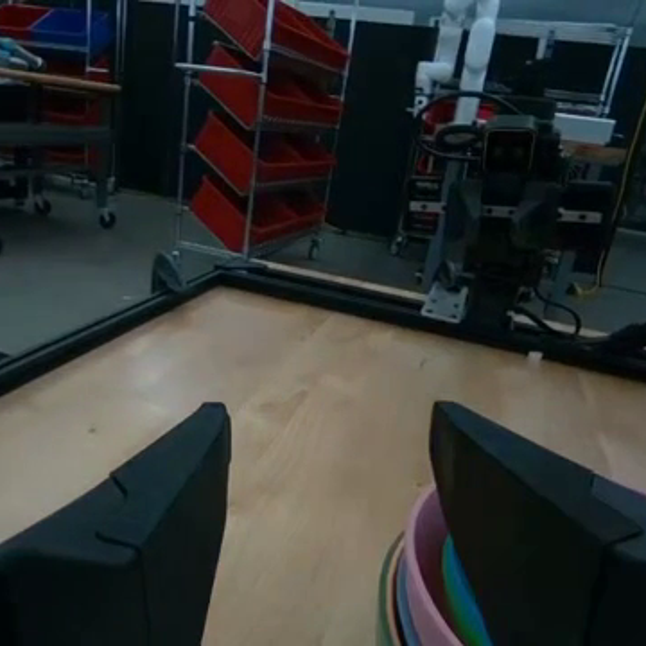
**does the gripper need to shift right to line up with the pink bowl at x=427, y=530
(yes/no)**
Yes.

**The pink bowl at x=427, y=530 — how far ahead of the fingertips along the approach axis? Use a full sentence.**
The remaining forward travel before the fingers are even with the pink bowl at x=427, y=530 is 0.092 metres.

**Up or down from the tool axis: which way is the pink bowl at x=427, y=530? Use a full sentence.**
For pointing at the pink bowl at x=427, y=530, the required vertical shift in the gripper's frame is down.

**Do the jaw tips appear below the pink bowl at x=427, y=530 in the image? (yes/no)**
No.

